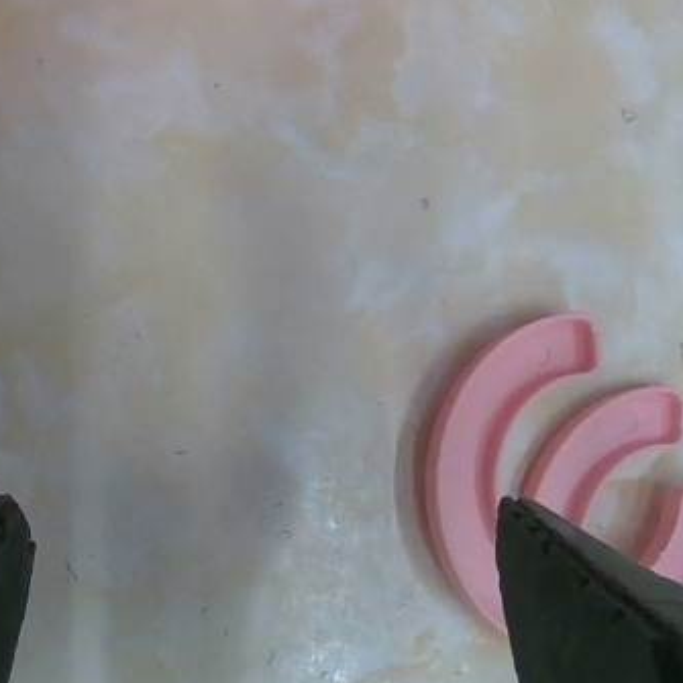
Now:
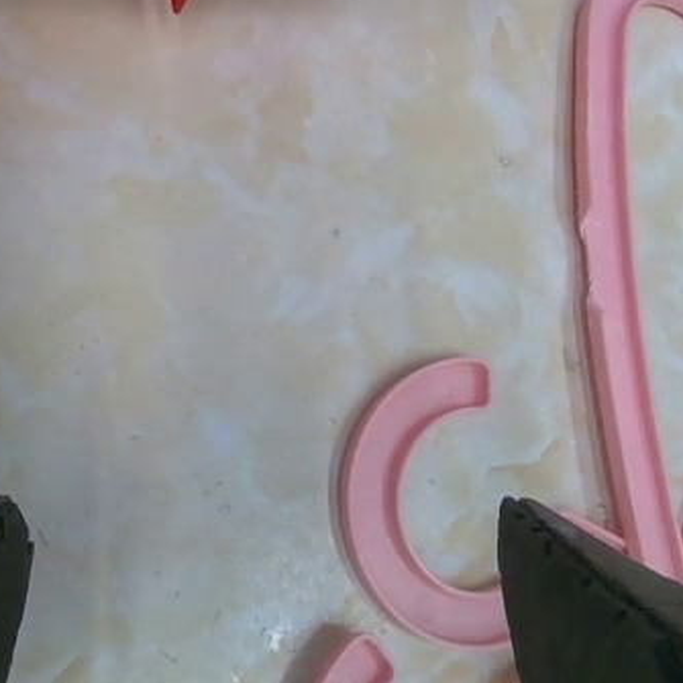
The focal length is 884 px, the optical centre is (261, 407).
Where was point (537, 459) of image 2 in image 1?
[644, 473]
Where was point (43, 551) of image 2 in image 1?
[73, 585]
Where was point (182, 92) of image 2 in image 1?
[247, 26]
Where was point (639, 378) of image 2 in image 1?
out of view
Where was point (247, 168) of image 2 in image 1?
[323, 122]
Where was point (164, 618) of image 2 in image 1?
[210, 662]
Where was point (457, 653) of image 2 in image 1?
out of view
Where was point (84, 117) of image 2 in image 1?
[127, 57]
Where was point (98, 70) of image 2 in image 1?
out of view
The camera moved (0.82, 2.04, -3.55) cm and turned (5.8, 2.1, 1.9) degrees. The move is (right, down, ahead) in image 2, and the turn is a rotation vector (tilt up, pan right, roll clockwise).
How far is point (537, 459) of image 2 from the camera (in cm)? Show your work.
Same point in image 1: (644, 473)
Lens distortion: small
Without the rotation = (644, 473) rotated by (-5.8, -2.1, -1.9) degrees = (614, 550)
Shift in y = 550 - 459 = 91 px
Pixels from centre = 550 - 407 = 143 px
Depth = (focal length * move down - pixels from centre * move ahead) / shift = (884 * 2.04 - 143 * (-3.55)) / 91 = (1803.36 - (-507.65)) / 91 = 2311.01 / 91 = 25.4 cm
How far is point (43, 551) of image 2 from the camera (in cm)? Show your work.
Same point in image 1: (73, 585)
Lens distortion: small
Without the rotation = (73, 585) rotated by (-5.8, -2.1, -1.9) degrees = (41, 689)
Shift in y = 689 - 551 = 138 px
Pixels from centre = 689 - 407 = 282 px
Depth = (focal length * move down - pixels from centre * move ahead) / shift = (884 * 2.04 - 282 * (-3.55)) / 138 = (1803.36 - (-1001.1)) / 138 = 2804.46 / 138 = 20.3 cm
